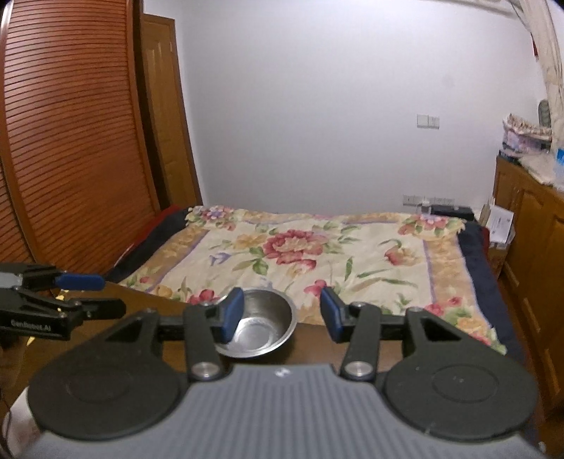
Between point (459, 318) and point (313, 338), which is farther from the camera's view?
point (459, 318)

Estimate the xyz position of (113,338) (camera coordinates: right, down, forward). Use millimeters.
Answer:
(-55, 35, 66)

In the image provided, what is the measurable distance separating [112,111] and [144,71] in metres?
0.277

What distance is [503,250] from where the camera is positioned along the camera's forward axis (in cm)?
125.5

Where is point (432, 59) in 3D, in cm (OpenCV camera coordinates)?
(103.6, -119.2, 129.6)

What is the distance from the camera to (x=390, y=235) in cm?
106.7

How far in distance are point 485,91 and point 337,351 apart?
202.2 centimetres

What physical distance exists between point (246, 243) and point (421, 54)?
1.710m

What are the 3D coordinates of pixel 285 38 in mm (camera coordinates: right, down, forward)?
(16, -1422, 1553)

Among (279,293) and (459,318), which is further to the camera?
(459,318)

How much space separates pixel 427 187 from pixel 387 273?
124.8 centimetres

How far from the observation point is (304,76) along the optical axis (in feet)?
5.463

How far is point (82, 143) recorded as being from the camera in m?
0.790

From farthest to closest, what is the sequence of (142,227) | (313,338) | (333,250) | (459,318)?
(142,227) → (333,250) → (459,318) → (313,338)

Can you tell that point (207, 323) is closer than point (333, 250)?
Yes

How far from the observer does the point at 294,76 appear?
168.7 cm

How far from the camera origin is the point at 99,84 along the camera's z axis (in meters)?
0.792

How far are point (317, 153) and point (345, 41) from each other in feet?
2.937

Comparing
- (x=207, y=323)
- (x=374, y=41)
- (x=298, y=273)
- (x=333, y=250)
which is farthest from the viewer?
(x=374, y=41)

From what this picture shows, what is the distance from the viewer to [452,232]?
984mm

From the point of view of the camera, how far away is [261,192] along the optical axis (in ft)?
7.324

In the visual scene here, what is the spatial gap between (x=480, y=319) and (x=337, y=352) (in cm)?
59.0

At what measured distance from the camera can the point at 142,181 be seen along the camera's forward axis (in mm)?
1160
